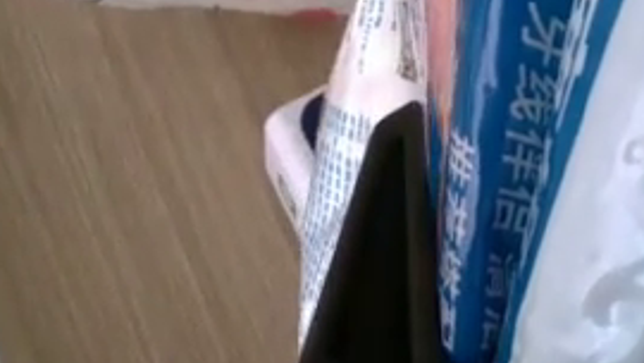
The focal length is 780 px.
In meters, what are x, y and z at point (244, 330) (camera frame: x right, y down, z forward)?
(-0.031, 0.061, 0.324)

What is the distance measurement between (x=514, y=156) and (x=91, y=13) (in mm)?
355

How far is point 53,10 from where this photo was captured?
0.392m

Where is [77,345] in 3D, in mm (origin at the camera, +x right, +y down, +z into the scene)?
(-98, 66, 326)

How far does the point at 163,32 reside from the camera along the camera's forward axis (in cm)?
38.2

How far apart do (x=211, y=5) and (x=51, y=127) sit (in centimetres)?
9.2

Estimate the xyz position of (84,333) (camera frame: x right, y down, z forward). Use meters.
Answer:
(-0.096, 0.062, 0.328)

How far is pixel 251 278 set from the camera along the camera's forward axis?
332 mm

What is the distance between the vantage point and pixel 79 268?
338mm

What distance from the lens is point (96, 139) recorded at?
362 millimetres

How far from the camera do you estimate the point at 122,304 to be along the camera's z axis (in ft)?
1.086

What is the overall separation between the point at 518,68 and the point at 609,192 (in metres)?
0.017

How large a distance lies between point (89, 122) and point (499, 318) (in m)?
0.319

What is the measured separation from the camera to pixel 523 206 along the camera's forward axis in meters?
0.070

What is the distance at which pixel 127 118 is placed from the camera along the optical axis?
14.36 inches

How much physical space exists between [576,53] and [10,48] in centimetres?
37.2

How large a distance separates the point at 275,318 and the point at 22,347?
10.3cm

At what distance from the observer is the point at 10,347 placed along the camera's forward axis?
0.328 metres
